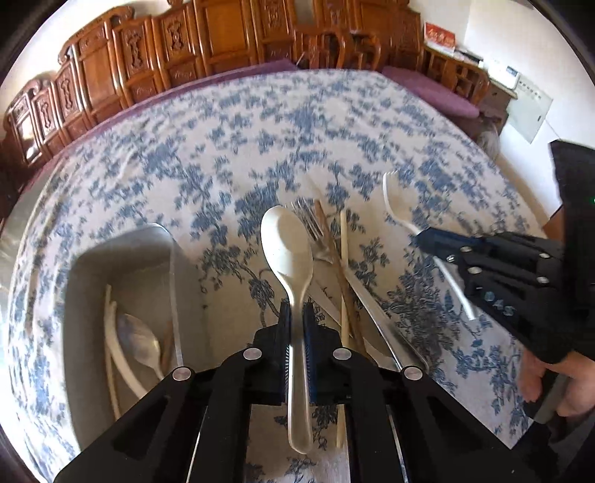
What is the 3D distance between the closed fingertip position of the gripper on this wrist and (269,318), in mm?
44

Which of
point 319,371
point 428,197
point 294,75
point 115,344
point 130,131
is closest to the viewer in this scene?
point 319,371

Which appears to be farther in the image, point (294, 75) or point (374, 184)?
point (294, 75)

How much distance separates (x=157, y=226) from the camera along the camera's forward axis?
0.142 m

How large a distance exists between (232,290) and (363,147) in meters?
0.241

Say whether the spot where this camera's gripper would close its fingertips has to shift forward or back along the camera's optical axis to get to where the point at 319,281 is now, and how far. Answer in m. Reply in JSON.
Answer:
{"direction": "forward", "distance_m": 0.050}

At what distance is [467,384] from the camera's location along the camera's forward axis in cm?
12.9

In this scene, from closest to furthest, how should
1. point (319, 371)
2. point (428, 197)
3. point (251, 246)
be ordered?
point (319, 371)
point (251, 246)
point (428, 197)

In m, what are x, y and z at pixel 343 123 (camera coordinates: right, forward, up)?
(0.071, 0.304, 0.198)

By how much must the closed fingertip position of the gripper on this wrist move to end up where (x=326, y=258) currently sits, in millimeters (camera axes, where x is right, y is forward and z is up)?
(25, 60, 30)

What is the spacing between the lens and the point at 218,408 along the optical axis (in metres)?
0.051

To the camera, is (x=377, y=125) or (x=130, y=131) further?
(x=130, y=131)

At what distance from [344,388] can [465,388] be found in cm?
15.5

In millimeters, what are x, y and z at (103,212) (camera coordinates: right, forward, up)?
(-266, 227, 55)

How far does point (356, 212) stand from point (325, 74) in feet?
1.556

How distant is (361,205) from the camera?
22.0cm

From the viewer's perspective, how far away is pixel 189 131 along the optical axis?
0.308m

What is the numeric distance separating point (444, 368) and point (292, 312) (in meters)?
0.139

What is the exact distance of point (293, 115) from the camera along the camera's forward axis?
318 millimetres

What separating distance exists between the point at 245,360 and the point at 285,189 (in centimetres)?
18.8

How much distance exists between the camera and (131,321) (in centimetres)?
13.6

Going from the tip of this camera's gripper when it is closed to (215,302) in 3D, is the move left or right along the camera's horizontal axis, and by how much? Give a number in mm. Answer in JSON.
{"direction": "left", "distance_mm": 65}

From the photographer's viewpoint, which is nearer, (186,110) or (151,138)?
(151,138)

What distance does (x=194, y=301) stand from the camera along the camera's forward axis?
0.151 meters

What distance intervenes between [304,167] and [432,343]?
221 millimetres

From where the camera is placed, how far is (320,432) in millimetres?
123

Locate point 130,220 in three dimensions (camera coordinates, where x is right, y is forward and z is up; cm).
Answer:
(-19.8, 21.7, 3.8)
